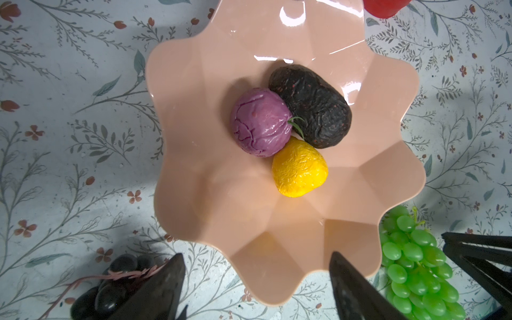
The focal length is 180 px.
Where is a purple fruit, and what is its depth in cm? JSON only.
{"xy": [260, 114], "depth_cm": 14.5}
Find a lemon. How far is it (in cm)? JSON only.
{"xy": [299, 164], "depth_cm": 15.8}
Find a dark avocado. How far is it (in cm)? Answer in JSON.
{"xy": [313, 100], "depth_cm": 15.9}
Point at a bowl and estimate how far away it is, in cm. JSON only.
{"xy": [221, 206], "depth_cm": 16.0}
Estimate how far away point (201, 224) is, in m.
0.137
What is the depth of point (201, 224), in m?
0.137
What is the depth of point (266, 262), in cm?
15.3
